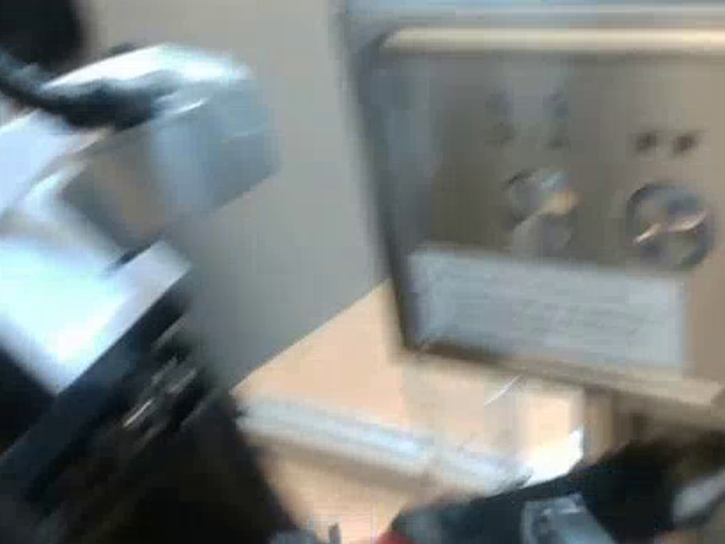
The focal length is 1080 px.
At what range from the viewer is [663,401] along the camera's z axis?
249mm

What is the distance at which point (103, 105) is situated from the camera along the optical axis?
0.771 feet

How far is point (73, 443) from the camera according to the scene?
0.763ft

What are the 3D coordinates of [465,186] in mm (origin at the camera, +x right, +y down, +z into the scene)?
(24, -20, 253)

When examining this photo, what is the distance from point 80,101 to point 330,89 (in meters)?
0.99

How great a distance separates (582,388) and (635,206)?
53 mm

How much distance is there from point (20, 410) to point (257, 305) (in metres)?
1.29

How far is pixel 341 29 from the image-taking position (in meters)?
0.25

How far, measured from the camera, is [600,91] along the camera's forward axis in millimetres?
223

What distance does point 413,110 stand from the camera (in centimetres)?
25.2

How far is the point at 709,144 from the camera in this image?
0.21m

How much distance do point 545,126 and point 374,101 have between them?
4.4cm

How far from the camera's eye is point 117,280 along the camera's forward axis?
10.15 inches

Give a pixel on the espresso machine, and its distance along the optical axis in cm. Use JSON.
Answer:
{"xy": [630, 261], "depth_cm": 23.7}

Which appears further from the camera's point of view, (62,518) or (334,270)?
(334,270)

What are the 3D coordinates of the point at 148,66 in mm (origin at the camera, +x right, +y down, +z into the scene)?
(-47, -45, 244)

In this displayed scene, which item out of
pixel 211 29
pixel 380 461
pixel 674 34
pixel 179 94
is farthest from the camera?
pixel 211 29

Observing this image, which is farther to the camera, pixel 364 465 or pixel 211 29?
pixel 211 29
